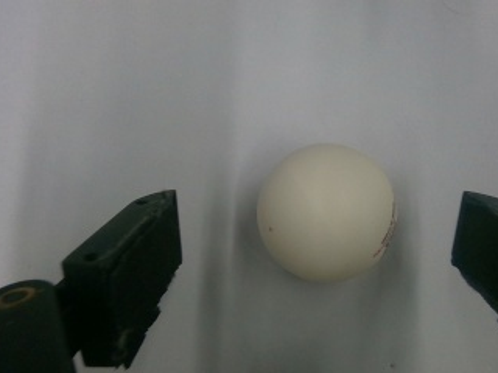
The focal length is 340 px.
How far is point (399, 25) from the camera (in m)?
0.13
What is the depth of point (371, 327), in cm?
12.1
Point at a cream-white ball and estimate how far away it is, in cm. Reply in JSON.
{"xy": [326, 212], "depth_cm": 8.5}
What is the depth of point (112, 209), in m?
0.12
